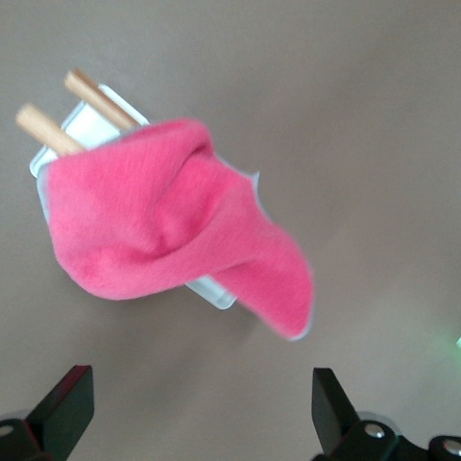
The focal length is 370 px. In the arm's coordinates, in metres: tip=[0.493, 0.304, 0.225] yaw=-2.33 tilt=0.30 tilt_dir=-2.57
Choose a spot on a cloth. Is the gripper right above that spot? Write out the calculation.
Cloth: at (149, 215)
Going straight down, the gripper lands at: (153, 263)
Offset right in the image ≈ -0.013 m
Offset up in the image ≈ 0.063 m
Image right, in the arm's axes = (cos(yaw), sin(yaw)) = (cos(-2.33), sin(-2.33)) = (-0.688, -0.725)
Image up, in the arm's axes = (-sin(yaw), cos(yaw)) = (0.725, -0.688)
Move = offset right × image right + offset up × image up = -0.013 × (-0.688, -0.725) + 0.063 × (0.725, -0.688) = (0.055, -0.034) m
New position = tip + move = (0.493, 0.304) + (0.055, -0.034) = (0.548, 0.270) m
Length of the move = √(0.055² + (-0.034)²) = 0.065 m
Lined up (within 0.02 m)? 0.065 ≥ 0.02, so no
